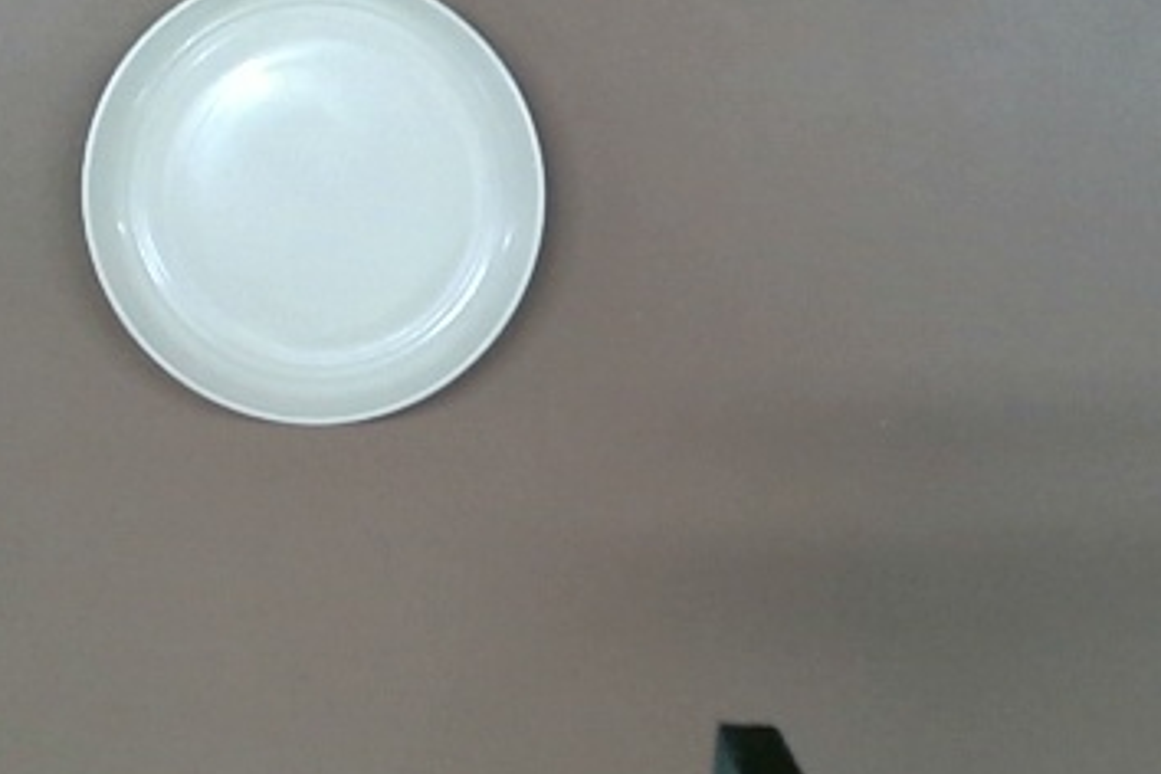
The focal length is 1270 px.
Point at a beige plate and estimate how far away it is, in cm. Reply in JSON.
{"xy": [313, 191], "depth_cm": 56.5}
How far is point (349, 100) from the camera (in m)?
0.559
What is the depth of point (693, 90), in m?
0.565
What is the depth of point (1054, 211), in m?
0.574
